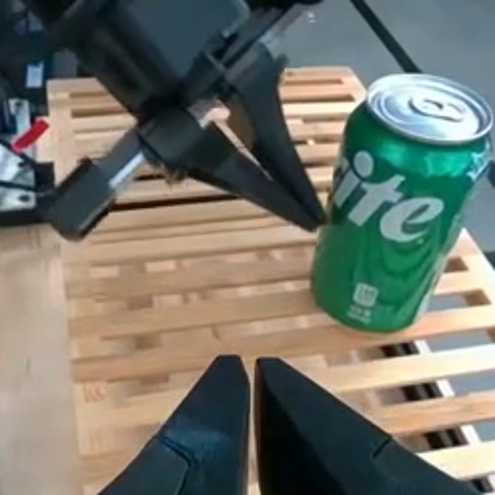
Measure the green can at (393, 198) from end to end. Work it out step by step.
True span ≈ 12.7 cm
Endpoints: (341, 321), (444, 81)
Span in the image = sqrt((444 - 341)^2 + (321 - 81)^2) = 261 px
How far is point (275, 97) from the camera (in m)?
0.296
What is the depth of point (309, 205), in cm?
31.1
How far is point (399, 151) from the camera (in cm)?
26.9
